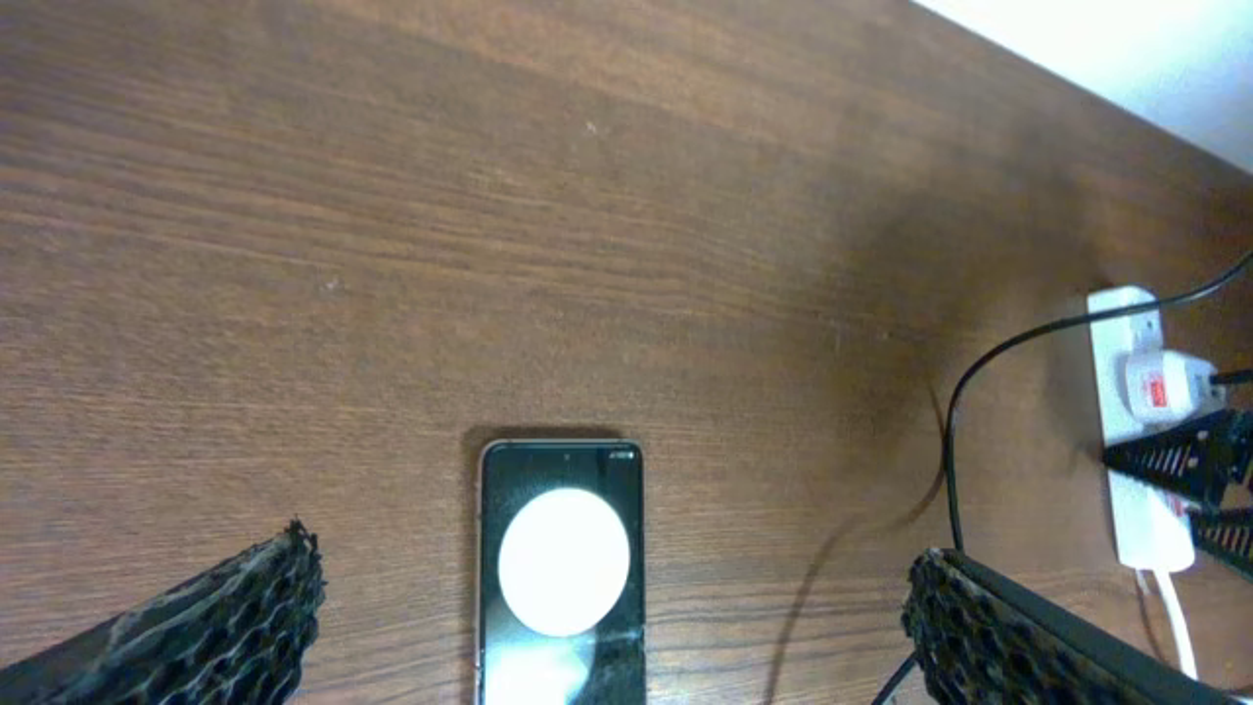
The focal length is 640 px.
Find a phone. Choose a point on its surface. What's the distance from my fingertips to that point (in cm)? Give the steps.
Where the fingertips would meet: pixel (621, 578), depth ≈ 9.5 cm
Phone: pixel (558, 655), depth ≈ 24.7 cm
Ahead = object depth - fingertip depth = 24.7 - 9.5 = 15.2 cm
Right of the fingertips ≈ -2.6 cm
Down from the fingertips ≈ 8.4 cm
Total distance = sqrt(ahead^2 + right^2 + down^2) = sqrt(15.2^2 + (-2.6)^2 + 8.4^2) = 17.6 cm
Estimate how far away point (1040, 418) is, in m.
0.441
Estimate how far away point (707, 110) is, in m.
0.340
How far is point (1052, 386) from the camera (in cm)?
45.5
